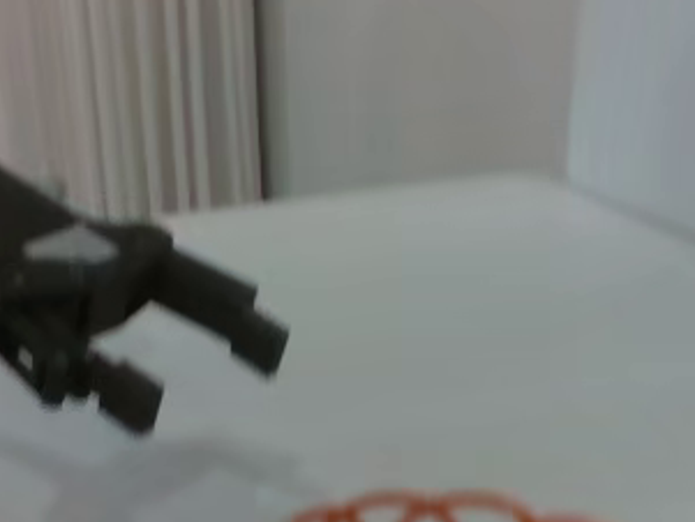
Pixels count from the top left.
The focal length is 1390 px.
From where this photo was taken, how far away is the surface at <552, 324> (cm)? Approximately 69.1 centimetres.
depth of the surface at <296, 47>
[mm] Approximately 1601 millimetres.
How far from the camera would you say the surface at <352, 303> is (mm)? Approximately 727 millimetres.
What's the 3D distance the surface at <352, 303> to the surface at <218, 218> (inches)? Approximately 7.3 inches.
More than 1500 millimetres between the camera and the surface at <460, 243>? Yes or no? No.
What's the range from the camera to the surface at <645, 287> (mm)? Approximately 741 millimetres.
